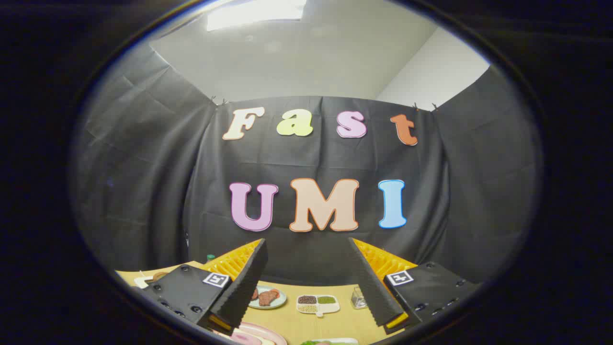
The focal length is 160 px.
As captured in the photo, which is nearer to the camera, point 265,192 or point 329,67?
point 265,192

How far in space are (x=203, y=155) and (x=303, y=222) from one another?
85.4 cm

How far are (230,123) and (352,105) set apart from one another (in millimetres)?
930

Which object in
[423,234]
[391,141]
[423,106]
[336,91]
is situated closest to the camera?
[423,234]

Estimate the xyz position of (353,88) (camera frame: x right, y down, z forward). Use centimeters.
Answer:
(71.5, -172.9, 216.6)

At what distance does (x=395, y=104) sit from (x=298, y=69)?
5.317 ft

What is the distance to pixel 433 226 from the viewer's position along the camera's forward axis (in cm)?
68.8

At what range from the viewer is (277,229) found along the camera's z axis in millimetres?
773

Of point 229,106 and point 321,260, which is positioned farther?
point 229,106

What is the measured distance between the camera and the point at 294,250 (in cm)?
73.9

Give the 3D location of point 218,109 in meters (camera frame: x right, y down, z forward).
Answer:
(-0.823, -0.707, 1.096)

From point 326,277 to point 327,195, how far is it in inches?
20.80

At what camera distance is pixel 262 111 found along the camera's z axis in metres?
1.035

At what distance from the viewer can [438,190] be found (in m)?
0.749

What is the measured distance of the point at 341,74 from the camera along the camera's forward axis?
1.878m

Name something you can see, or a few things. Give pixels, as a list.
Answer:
- plate (261, 333)
- light tray (337, 340)
- small clear glass (358, 296)
- wooden table (330, 322)

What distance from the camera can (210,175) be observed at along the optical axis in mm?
882

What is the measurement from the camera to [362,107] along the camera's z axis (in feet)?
3.321
